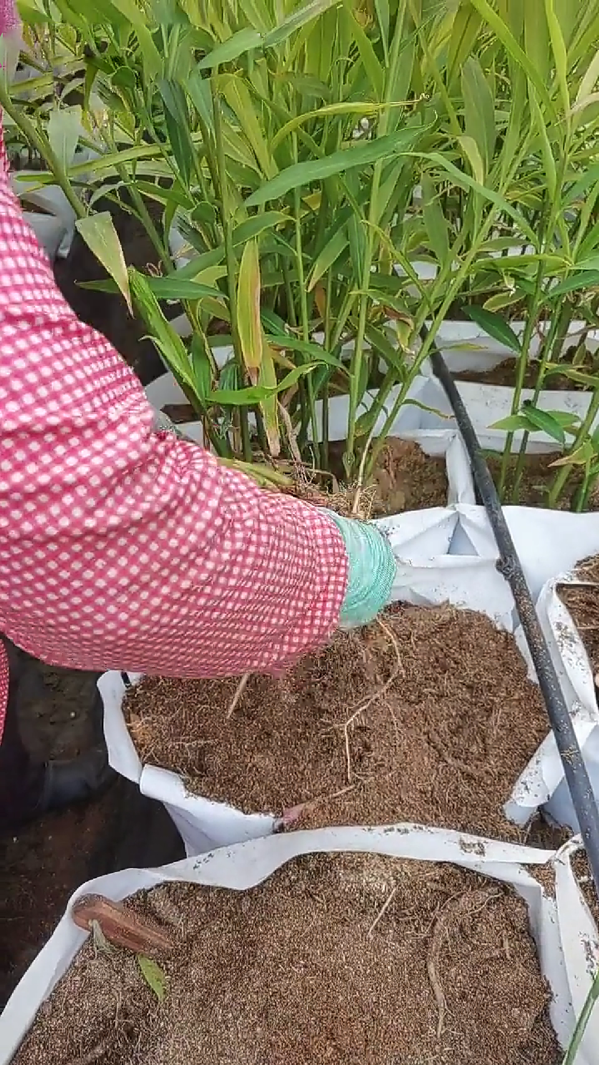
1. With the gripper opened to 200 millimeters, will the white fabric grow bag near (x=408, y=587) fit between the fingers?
Nope
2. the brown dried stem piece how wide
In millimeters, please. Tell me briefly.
roughly 27 millimeters
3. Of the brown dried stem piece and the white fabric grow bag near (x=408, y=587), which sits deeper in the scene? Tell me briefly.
The farther one is the white fabric grow bag.
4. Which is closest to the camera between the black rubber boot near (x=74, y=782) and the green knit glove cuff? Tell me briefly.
It looks like the green knit glove cuff is nearer.
